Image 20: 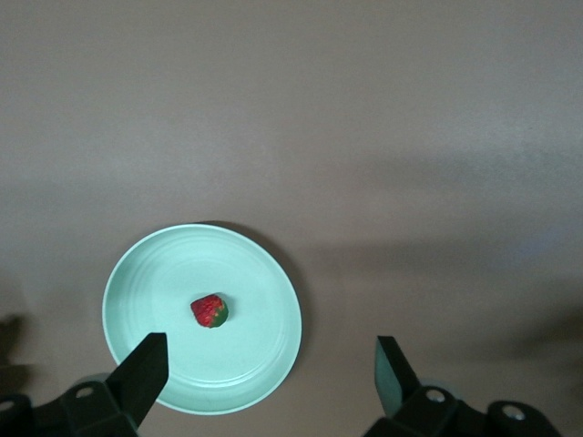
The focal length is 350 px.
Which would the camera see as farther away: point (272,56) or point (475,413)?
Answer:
point (272,56)
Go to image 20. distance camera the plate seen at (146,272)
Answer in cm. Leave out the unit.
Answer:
35.8
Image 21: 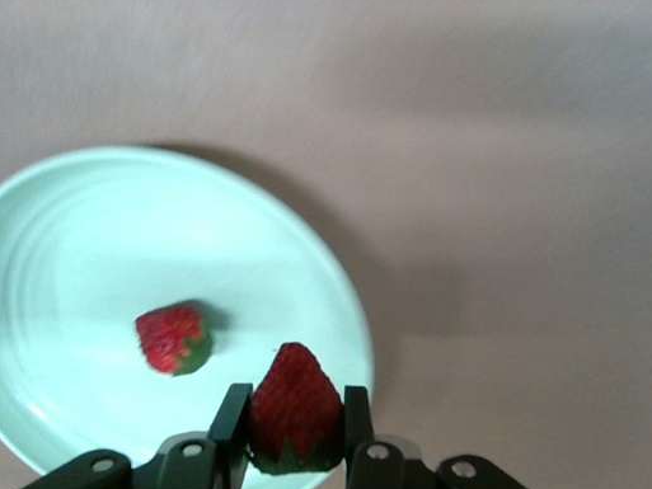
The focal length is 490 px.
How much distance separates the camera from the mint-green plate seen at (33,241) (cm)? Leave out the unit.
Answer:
22.6
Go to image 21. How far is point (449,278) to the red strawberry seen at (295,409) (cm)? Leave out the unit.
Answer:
11.0
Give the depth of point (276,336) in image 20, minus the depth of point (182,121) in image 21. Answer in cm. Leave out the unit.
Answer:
14.9
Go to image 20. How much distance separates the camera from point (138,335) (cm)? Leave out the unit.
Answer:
36.9
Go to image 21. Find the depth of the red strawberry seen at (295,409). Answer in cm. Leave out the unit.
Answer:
14.0
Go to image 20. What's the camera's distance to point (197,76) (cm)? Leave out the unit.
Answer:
33.3
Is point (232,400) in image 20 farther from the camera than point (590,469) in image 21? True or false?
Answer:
true
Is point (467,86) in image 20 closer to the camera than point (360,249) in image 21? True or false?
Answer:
false
